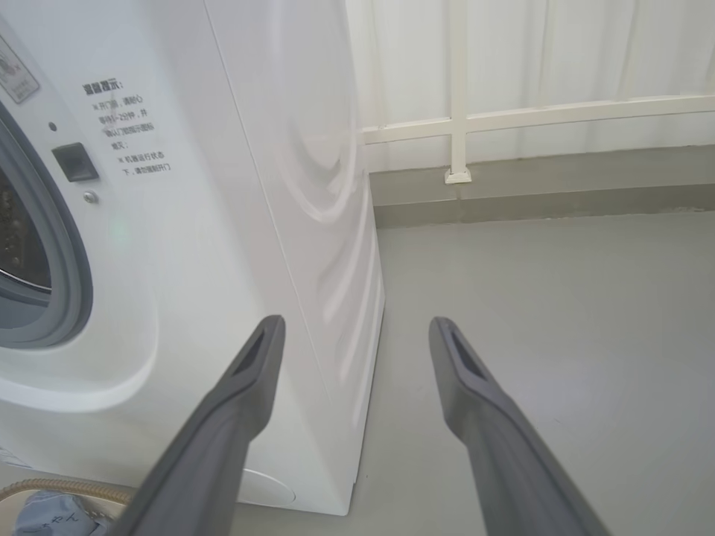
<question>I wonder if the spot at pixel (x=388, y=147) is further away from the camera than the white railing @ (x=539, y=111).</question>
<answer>yes</answer>
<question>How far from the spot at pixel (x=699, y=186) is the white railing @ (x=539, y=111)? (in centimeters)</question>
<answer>It comes to 40.4 centimeters.</answer>
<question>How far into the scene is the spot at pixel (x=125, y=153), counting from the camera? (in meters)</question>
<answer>It's 0.189 meters away.</answer>
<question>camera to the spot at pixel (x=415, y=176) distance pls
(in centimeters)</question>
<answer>Maybe 119.2 centimeters.</answer>
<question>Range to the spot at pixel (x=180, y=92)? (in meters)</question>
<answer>The camera is 0.173 meters from the spot at pixel (x=180, y=92).</answer>
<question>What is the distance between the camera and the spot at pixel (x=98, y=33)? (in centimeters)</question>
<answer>Maybe 16.0 centimeters.</answer>
